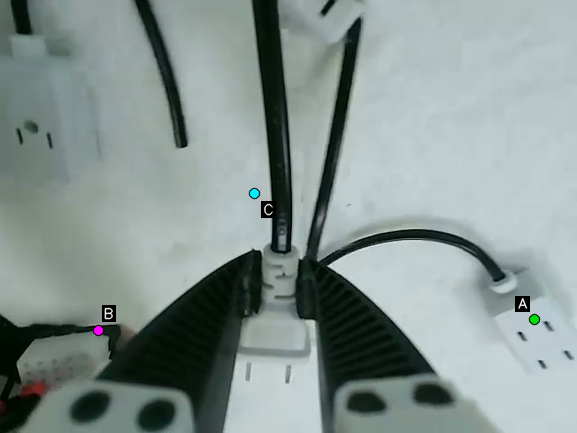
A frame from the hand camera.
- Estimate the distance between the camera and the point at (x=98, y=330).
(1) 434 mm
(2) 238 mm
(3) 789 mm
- 2
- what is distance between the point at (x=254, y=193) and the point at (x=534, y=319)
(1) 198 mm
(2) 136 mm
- 2
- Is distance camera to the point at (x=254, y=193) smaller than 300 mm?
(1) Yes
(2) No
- 1
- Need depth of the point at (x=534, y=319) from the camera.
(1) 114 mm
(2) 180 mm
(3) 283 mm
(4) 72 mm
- 2
